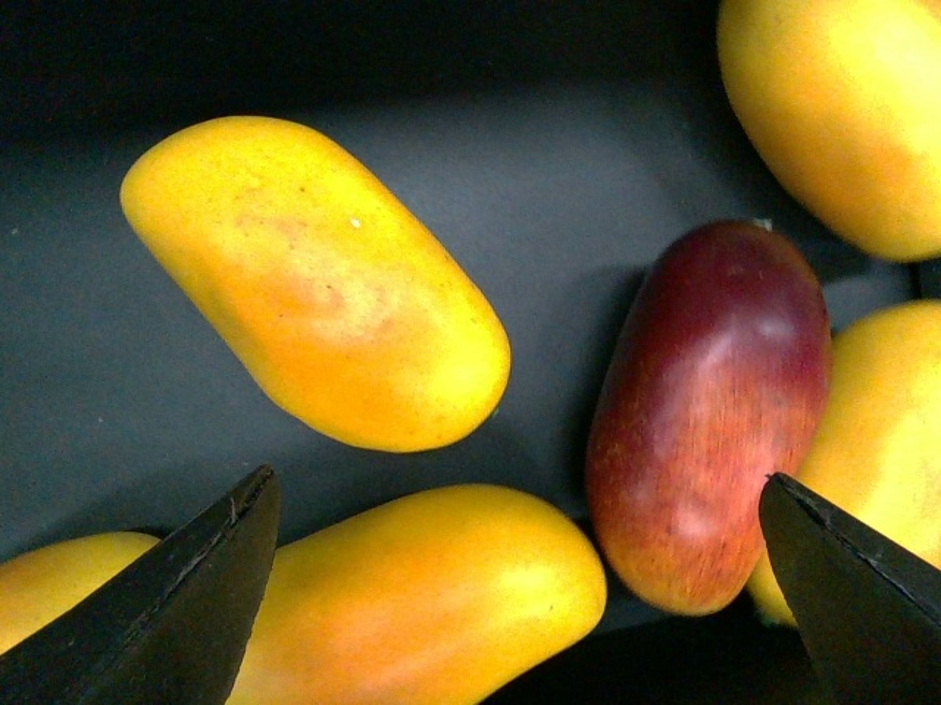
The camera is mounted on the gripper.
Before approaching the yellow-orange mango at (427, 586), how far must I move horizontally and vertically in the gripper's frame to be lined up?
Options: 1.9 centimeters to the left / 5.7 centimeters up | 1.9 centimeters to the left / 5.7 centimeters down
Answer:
1.9 centimeters to the left / 5.7 centimeters down
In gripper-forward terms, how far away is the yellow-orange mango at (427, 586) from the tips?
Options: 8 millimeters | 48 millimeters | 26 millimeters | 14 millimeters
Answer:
26 millimeters
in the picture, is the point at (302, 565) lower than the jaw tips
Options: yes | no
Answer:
yes
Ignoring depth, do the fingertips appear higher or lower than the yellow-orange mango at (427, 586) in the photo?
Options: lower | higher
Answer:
higher
